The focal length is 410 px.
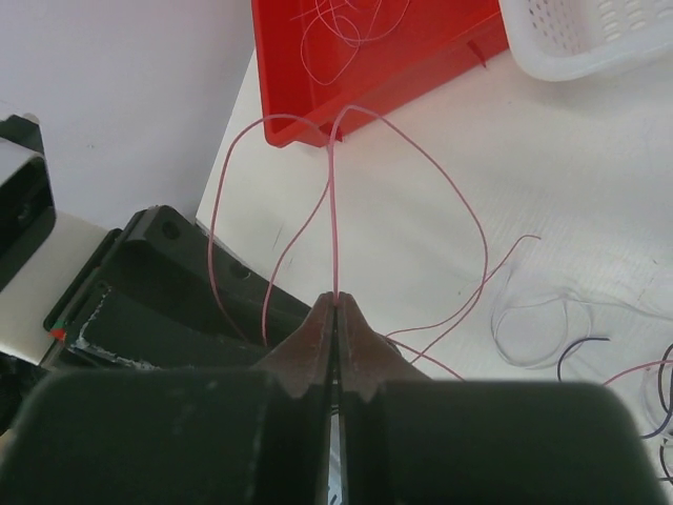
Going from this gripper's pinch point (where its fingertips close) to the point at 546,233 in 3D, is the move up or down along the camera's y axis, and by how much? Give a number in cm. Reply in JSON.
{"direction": "up", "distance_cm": 3.8}

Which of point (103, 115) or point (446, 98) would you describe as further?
point (103, 115)

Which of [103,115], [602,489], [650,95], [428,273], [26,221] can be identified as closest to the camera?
[602,489]

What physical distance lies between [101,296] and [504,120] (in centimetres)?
35.8

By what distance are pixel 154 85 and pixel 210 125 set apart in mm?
111

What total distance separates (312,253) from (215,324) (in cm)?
34.1

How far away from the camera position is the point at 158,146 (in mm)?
661

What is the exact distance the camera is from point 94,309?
13.5 centimetres

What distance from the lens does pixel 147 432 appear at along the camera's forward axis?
3.1 cm

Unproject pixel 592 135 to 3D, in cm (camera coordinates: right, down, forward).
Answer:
(20.5, -9.8, 32.6)

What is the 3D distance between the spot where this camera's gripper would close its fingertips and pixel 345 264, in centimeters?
32.9

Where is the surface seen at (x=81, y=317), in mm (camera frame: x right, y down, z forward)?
(-85, 20, 135)

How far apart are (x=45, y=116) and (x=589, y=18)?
633 mm

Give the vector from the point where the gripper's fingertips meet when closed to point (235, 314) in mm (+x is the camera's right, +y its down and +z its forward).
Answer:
(-42, 6, 24)

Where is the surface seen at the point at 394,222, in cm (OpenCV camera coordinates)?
(6.1, -3.8, 44.0)

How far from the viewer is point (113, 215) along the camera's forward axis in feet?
2.180

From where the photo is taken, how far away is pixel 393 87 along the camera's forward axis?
1.286 ft

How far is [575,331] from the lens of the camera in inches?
12.69

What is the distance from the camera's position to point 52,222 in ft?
0.502

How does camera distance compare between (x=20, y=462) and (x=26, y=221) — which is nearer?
(x=20, y=462)

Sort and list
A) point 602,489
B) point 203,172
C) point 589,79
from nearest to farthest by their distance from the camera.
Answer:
point 602,489, point 589,79, point 203,172

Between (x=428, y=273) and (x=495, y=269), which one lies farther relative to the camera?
(x=428, y=273)

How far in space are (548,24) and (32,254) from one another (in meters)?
0.337

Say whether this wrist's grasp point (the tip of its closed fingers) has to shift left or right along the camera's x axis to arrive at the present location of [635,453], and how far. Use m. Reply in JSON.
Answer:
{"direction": "right", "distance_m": 0.024}

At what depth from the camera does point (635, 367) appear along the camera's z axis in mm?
296

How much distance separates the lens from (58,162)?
57.9cm

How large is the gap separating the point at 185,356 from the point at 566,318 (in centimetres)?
29.9
